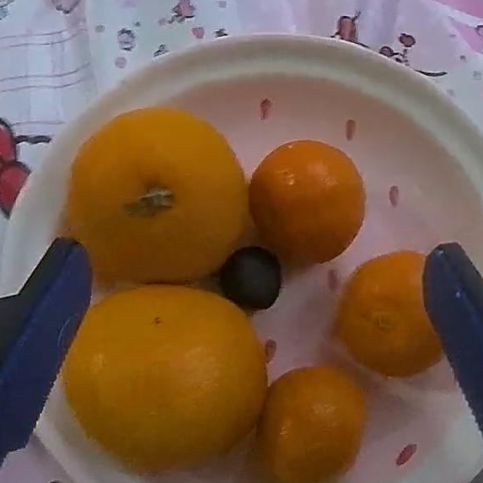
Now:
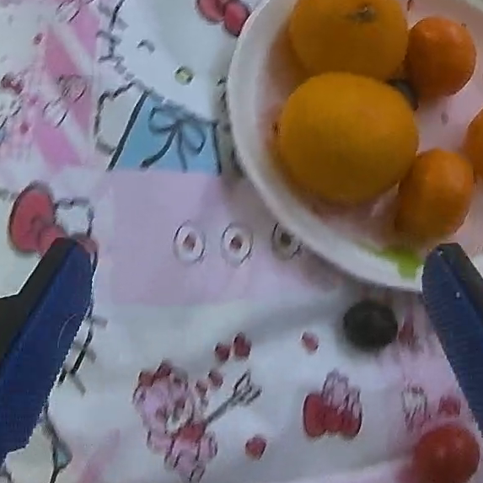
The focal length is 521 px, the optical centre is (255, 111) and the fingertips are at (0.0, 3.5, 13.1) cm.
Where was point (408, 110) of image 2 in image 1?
[250, 319]
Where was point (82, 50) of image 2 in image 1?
out of view
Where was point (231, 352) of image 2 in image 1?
out of view
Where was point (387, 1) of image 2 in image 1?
[198, 152]
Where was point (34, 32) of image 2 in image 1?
out of view
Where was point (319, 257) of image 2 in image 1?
out of view
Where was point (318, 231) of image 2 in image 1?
out of view
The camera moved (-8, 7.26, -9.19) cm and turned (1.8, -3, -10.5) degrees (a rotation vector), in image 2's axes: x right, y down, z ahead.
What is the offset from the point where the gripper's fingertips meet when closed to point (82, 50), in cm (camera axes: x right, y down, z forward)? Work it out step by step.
In image 1: out of view, so can't triangulate
Depth by eye ≈ 24.6 cm
Right of the camera ≈ -8.5 cm
Down from the camera ≈ -3.0 cm
Offset = (right, down, depth) - fingertips = (-8.5, -3.0, 24.6) - (0.0, 3.5, 13.1) = (-8.5, -6.5, 11.5) cm
Would closing now pinch that exact spot? no
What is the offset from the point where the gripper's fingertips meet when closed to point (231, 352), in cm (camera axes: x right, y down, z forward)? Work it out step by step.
In image 1: out of view, so can't triangulate
Depth by eye ≈ 20.3 cm
Right of the camera ≈ -1.0 cm
Down from the camera ≈ 10.2 cm
Offset = (right, down, depth) - fingertips = (-1.0, 10.2, 20.3) - (0.0, 3.5, 13.1) = (-1.0, 6.7, 7.2) cm
Would closing now pinch that exact spot? no
